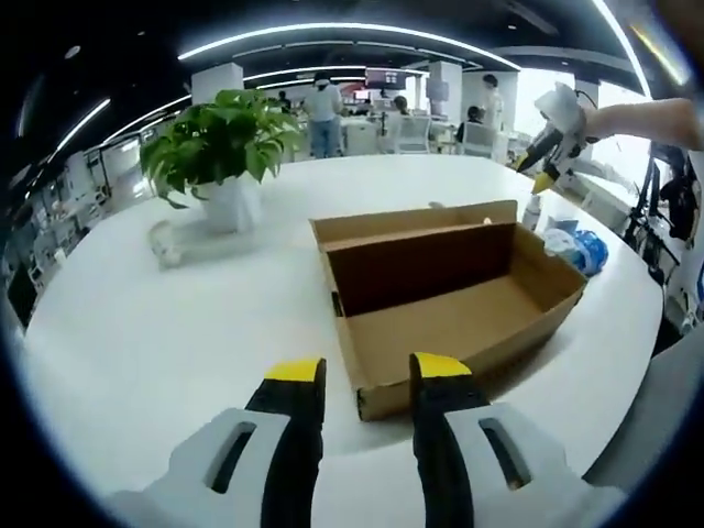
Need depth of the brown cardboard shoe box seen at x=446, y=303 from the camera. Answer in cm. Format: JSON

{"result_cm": 29.2}

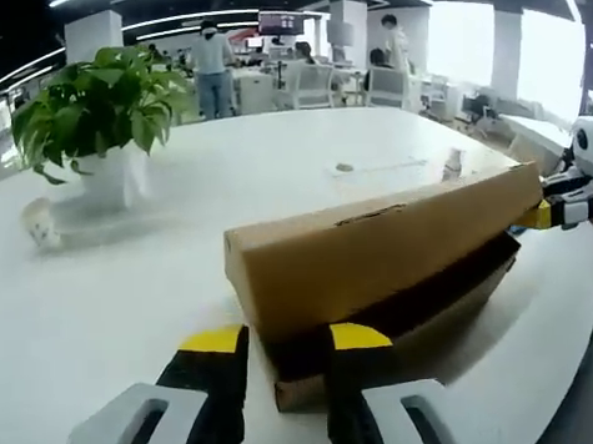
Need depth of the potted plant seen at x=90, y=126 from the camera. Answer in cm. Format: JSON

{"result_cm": 30.0}

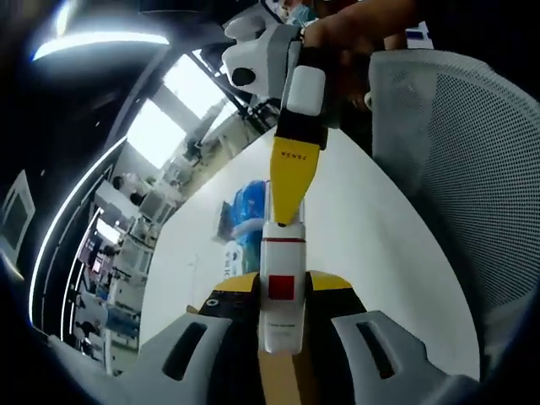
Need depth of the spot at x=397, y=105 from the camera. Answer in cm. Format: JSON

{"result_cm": 20.4}

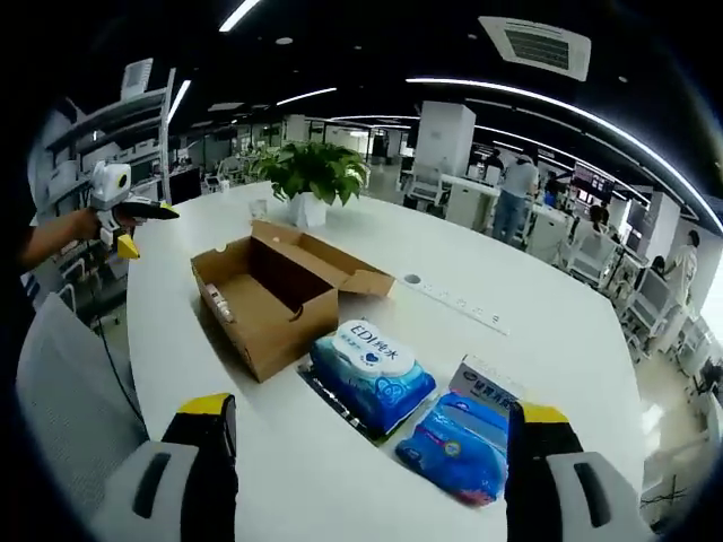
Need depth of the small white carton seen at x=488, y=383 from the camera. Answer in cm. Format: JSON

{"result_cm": 25.8}

